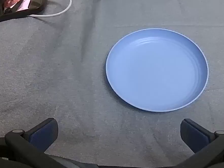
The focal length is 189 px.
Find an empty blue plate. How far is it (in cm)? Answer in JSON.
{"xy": [123, 67], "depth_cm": 37.3}
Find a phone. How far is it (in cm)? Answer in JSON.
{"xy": [8, 6], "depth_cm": 27.3}
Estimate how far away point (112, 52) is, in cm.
37.9
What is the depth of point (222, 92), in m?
0.332
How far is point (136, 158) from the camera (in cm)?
28.6
